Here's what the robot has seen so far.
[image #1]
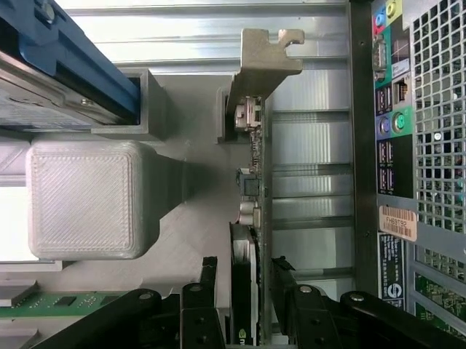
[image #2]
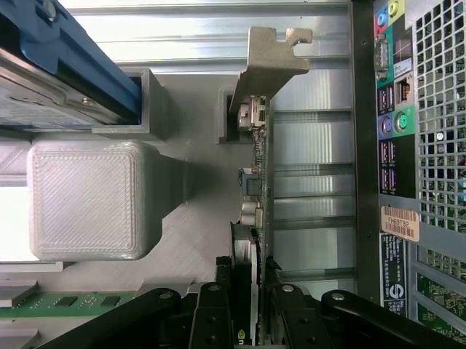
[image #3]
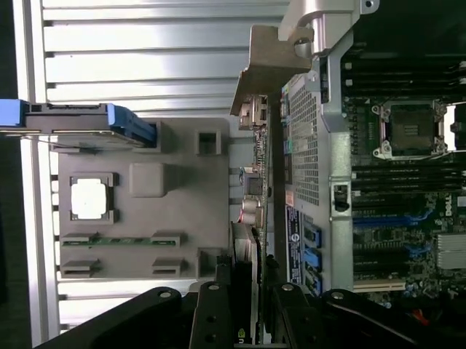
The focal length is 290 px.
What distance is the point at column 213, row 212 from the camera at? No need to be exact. 0.37 metres
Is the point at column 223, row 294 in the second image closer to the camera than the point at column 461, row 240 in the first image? yes
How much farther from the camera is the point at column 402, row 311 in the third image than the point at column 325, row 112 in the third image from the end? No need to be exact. 0.14 metres
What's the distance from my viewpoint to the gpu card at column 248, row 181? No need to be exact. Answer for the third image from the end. 0.14 metres
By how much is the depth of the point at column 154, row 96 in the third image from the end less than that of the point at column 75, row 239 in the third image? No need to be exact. 0.17 metres
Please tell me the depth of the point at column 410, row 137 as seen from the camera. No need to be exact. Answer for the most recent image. 0.36 metres
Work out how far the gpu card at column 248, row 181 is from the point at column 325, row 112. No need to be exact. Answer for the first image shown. 0.11 metres
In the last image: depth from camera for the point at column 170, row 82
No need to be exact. 0.37 metres
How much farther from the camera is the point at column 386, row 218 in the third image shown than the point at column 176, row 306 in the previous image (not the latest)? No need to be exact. 0.27 metres
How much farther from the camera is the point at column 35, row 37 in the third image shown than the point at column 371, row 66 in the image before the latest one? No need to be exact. 0.17 metres
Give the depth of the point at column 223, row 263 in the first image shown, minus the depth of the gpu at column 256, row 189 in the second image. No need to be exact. 0.07 metres
